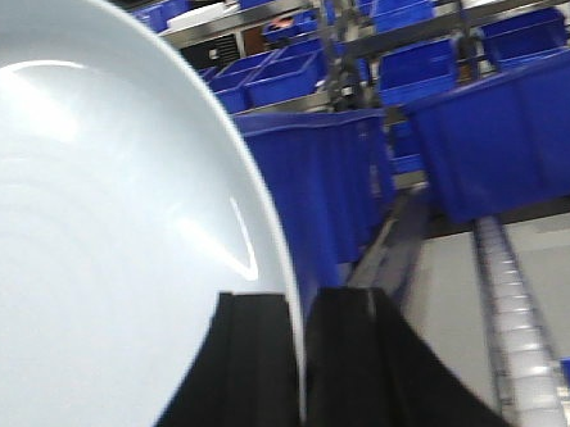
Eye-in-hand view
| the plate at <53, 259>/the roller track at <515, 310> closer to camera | plate |
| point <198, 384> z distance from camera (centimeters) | 9.1 |
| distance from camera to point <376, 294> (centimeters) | 11.3 |
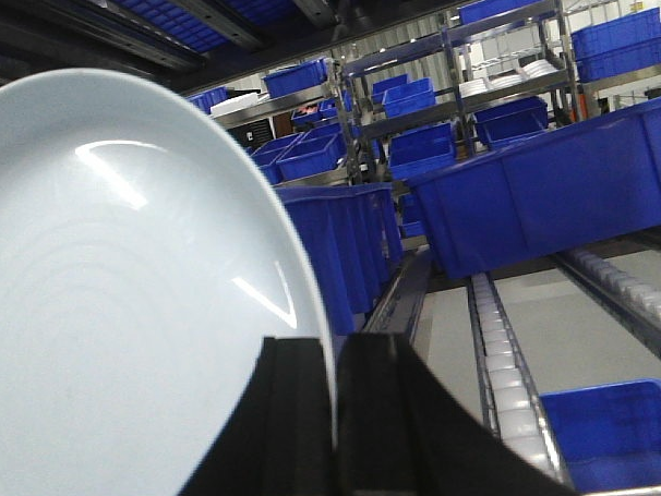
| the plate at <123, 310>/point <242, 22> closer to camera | plate at <123, 310> |
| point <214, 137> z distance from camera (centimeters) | 15.2 |
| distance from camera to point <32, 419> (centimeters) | 17.2 |
